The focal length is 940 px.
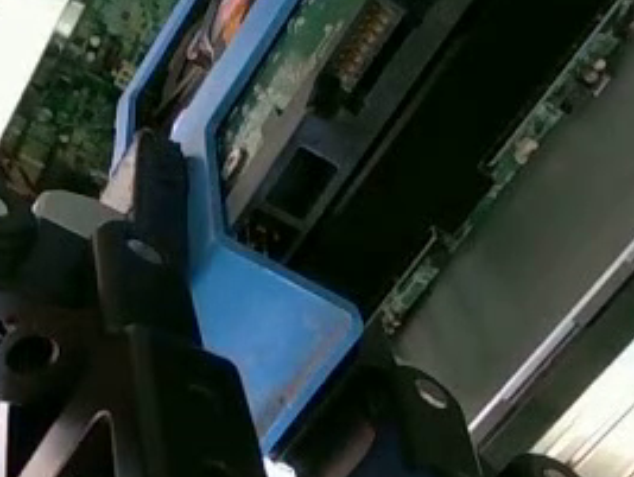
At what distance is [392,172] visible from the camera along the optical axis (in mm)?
136

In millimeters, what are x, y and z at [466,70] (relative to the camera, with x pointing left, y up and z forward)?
(-19, 22, 131)

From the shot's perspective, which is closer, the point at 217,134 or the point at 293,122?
the point at 293,122

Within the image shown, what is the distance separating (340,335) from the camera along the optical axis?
13.2 cm

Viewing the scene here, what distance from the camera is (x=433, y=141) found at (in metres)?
0.134

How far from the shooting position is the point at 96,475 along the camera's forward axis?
0.284 feet

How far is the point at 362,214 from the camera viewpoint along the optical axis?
5.41 inches

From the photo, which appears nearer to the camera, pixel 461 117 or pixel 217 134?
pixel 461 117

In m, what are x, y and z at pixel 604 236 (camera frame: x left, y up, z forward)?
(-0.119, 0.000, 0.418)

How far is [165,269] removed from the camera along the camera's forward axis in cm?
11.2

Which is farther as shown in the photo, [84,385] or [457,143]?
[457,143]

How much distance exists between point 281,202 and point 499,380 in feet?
0.996

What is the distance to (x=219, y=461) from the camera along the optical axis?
8.2cm

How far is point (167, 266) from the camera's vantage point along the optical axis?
0.112 meters

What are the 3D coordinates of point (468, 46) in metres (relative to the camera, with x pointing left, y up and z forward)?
(-0.019, 0.025, 0.130)

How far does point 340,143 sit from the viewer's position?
5.27 inches

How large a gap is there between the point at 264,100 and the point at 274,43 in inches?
0.45

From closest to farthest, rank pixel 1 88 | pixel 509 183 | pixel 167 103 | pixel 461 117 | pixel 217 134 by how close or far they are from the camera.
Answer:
pixel 461 117, pixel 217 134, pixel 167 103, pixel 1 88, pixel 509 183

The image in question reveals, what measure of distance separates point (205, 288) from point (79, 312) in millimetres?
26

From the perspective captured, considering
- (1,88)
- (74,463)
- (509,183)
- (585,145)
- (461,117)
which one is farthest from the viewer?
(509,183)
